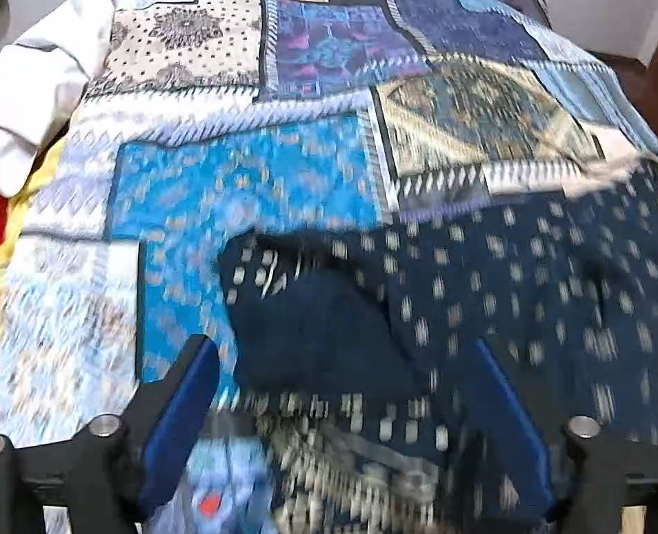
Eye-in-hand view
I want to know how far the surface at (594, 277) is from the camera.
~27.9 centimetres.

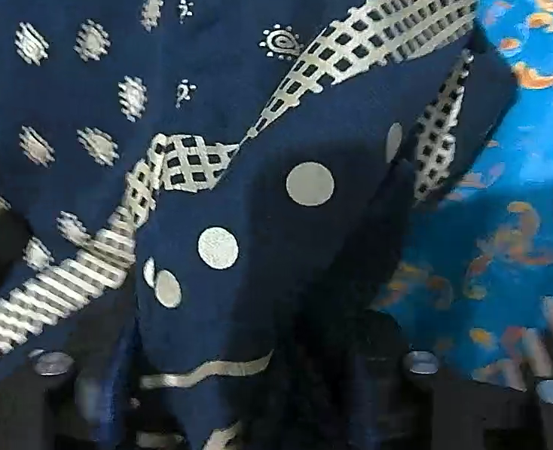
I want to know how far the surface at (95, 386) is from the camera.
~7.8 centimetres.

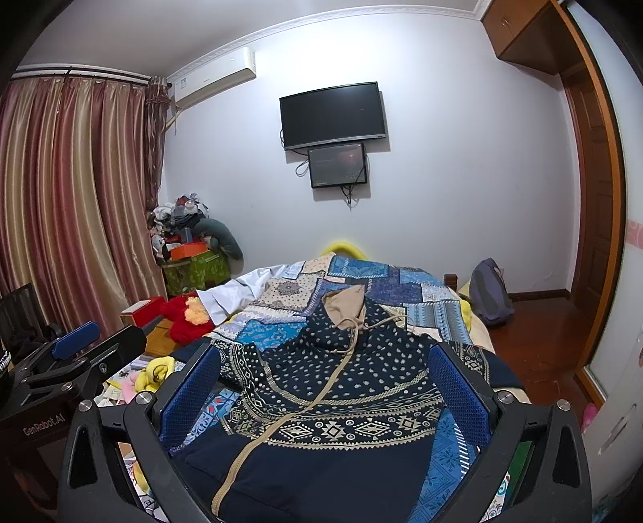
I want to know how far the surface at (182, 188) is from the camera.
~203.9 centimetres.

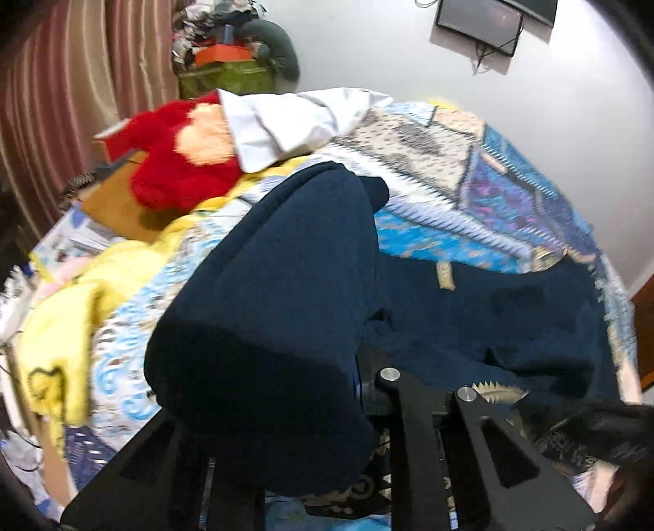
I want to know how far the surface at (443, 68) is from the camera.
~89.4 centimetres.

